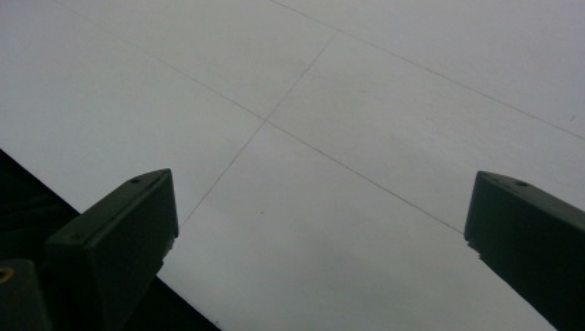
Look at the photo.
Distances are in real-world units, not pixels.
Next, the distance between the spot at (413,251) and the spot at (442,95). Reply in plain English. The distance is about 105 mm.
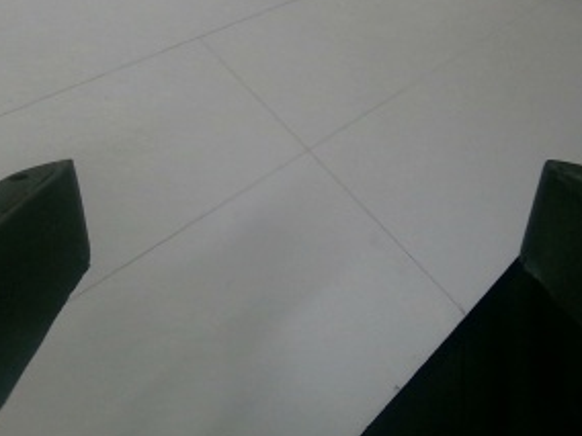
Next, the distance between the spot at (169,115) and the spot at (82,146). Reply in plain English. The distance is about 43 mm.
